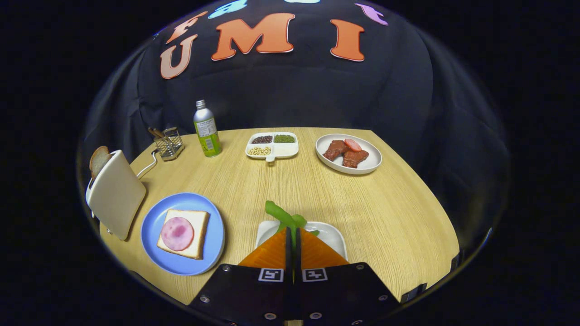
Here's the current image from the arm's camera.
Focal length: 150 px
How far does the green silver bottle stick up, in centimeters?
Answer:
It stands 18.8 centimetres high.
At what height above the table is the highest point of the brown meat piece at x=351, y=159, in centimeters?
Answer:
It reaches 2.5 centimetres.
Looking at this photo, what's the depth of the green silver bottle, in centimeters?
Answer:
34.4 centimetres from the camera.
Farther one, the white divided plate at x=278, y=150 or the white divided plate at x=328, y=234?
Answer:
The white divided plate at x=278, y=150, by depth.
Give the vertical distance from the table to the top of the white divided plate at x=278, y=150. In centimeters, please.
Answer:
It reaches 1.7 centimetres.
